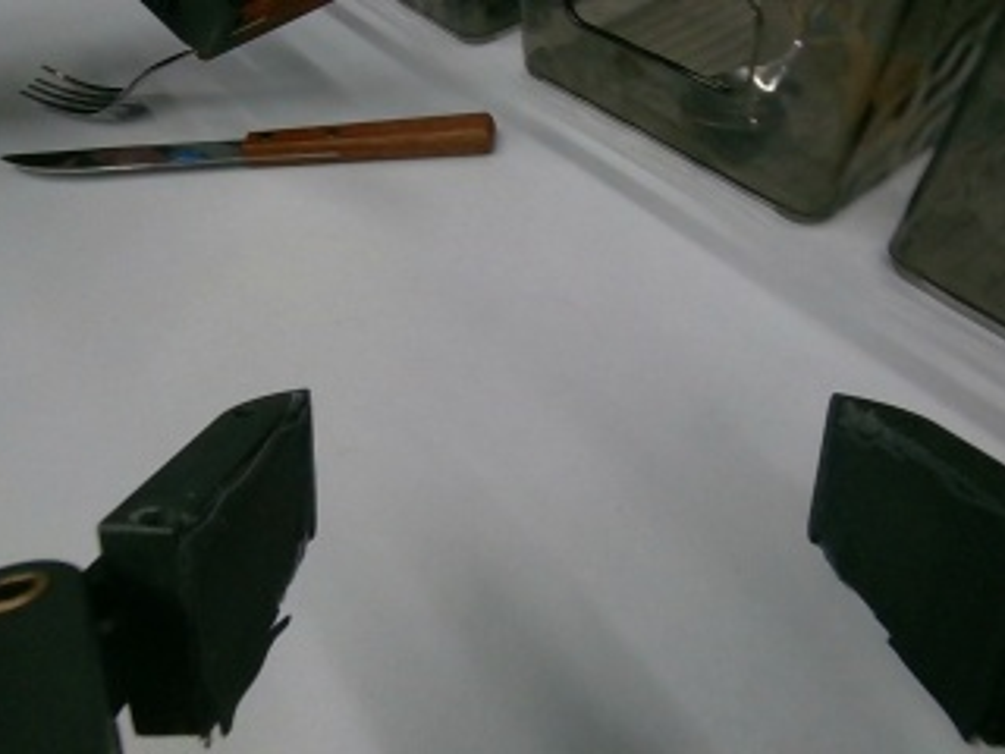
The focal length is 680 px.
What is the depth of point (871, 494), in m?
0.09
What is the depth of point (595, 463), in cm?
17.0
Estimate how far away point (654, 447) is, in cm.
17.1
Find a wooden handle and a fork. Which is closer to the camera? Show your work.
Wooden handle: at (444, 133), depth: about 25.1 cm
Fork: at (76, 98), depth: about 31.5 cm
Depths: 25.1 < 31.5
Closer to the camera: wooden handle
